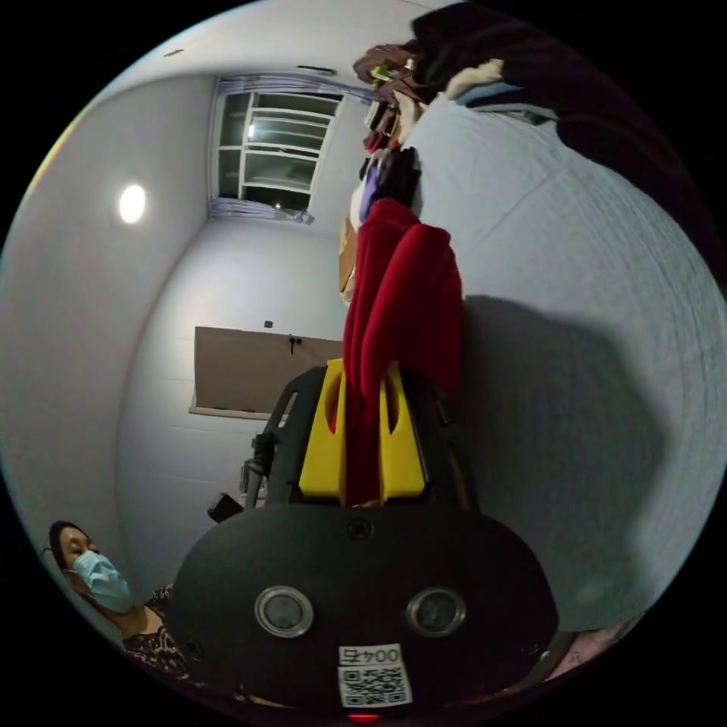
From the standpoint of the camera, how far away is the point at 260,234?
2713 mm

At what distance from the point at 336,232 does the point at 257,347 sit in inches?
100.86

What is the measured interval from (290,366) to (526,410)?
1.94 meters

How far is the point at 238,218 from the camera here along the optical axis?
2.65 metres

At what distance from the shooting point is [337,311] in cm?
272.2

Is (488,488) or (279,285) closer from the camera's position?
(488,488)

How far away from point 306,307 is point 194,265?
1.83 meters

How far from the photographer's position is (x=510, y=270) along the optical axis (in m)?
0.21

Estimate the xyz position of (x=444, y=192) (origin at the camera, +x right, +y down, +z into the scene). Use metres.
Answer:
(0.164, -0.365, 0.329)

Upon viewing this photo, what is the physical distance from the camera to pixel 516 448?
0.637 ft

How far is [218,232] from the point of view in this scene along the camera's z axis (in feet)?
8.08

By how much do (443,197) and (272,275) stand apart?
284.2 centimetres

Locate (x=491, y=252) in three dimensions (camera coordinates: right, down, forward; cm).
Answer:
(18.1, -16.5, 24.1)

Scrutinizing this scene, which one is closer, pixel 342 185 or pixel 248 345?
pixel 248 345

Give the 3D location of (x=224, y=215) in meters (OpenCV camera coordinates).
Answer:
(-2.346, -2.555, 2.494)

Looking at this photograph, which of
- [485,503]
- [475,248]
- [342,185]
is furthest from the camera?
[342,185]

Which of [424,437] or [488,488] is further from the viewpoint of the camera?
[488,488]

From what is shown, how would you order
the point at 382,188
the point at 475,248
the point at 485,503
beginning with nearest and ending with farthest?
the point at 485,503, the point at 475,248, the point at 382,188

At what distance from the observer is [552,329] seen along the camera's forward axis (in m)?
0.17

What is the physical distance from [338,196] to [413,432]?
3.65 meters

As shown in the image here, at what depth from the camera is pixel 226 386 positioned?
178.0 centimetres

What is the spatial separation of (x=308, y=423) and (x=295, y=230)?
384.8 cm

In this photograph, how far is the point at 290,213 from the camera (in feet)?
9.02
